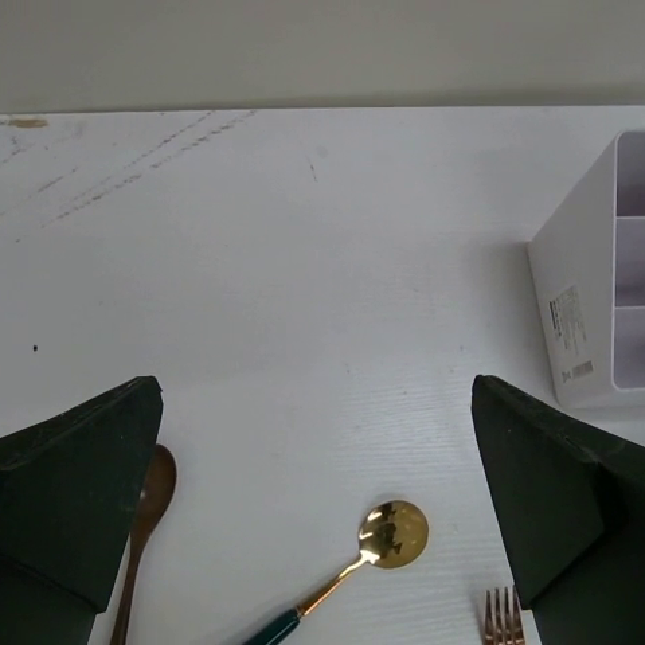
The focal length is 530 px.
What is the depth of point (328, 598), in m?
0.338
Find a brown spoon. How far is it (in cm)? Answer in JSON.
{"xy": [160, 480], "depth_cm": 34.4}
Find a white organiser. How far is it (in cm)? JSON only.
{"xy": [641, 261], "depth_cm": 37.2}
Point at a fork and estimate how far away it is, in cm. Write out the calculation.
Position in the image: (507, 624)
Endpoints: (485, 616), (519, 616)
Apparent span = 519 − 485 = 34 px
Physical span ≈ 2.2 cm
Distance = focal length × physical span / apparent span = 530 × 2.2 / 34 = 34.3 cm
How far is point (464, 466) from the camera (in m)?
0.372
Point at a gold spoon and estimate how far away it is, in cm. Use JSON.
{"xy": [393, 531], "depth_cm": 35.1}
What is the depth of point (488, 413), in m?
0.136
